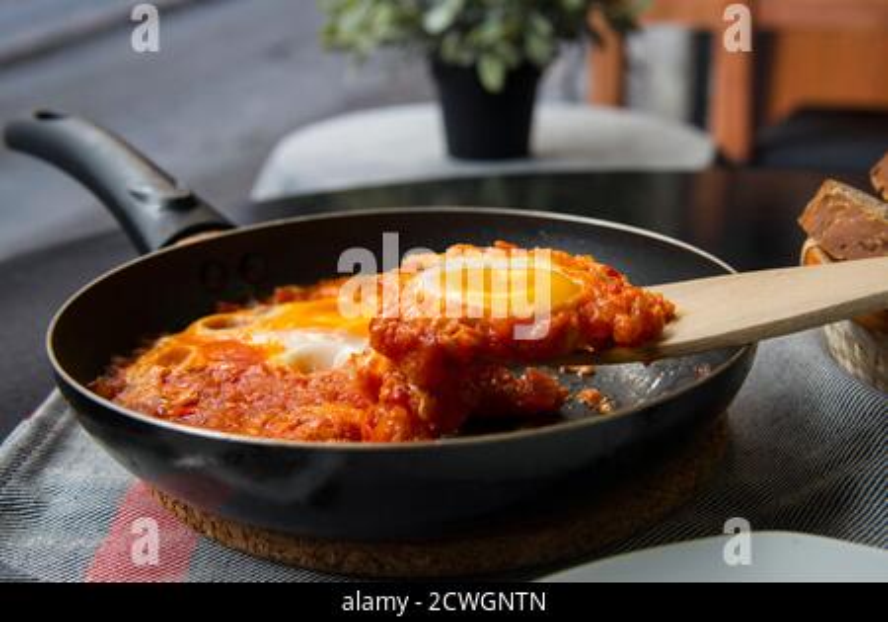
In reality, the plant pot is 74 mm wide.
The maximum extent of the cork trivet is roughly 164 mm.
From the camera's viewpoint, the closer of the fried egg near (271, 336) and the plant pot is the fried egg.
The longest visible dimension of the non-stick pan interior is 259 mm.
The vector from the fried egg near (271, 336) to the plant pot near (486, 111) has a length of 520 mm.
